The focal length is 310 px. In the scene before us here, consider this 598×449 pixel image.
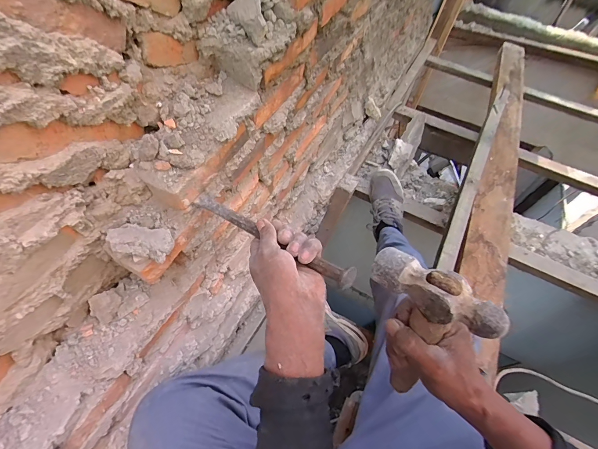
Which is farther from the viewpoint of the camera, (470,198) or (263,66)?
(470,198)

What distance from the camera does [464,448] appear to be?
424 mm

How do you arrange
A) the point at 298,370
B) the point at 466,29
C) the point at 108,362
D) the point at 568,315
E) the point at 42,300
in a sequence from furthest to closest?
the point at 466,29 → the point at 568,315 → the point at 108,362 → the point at 42,300 → the point at 298,370

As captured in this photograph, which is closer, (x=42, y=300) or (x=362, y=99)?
(x=42, y=300)

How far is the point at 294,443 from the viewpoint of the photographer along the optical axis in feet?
0.927

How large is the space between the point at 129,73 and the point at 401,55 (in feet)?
3.806

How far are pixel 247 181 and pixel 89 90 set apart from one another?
29.4cm

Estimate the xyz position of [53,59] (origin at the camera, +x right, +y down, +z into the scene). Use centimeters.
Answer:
(-24.2, -16.3, 30.3)

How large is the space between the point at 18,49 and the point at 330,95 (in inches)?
25.34

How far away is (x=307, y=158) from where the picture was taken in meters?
0.844

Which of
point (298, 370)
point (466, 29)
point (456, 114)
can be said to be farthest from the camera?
point (456, 114)

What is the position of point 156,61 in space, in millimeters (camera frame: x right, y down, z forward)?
(-195, -224, 422)

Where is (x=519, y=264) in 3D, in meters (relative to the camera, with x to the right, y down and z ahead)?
(0.703, 0.128, 0.981)

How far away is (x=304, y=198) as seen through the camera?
90.8 centimetres

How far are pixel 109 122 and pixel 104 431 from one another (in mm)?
482

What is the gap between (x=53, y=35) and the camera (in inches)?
11.95

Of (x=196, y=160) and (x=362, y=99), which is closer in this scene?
(x=196, y=160)

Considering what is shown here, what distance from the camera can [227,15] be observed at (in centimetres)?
46.4

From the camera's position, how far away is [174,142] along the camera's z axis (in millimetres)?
429

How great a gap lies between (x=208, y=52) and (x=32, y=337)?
472mm

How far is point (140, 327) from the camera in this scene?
0.495m

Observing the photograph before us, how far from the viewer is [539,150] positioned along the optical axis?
6.713ft

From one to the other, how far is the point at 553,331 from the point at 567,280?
0.885 feet
